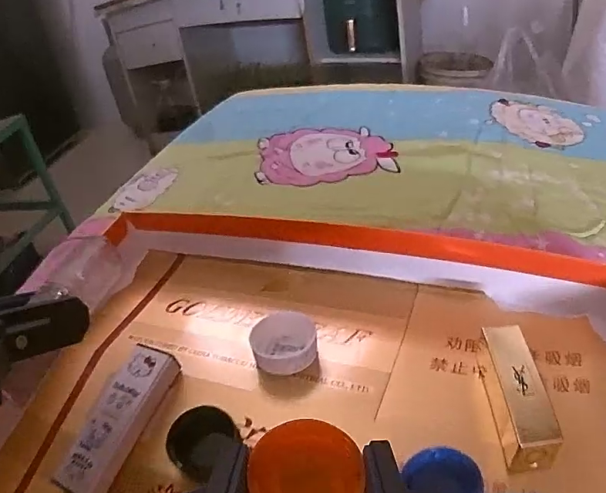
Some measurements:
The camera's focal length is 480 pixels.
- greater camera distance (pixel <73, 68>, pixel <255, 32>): Pixel <73, 68>.
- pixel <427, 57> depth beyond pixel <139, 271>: 4.7 feet.
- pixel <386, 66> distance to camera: 5.2 feet.
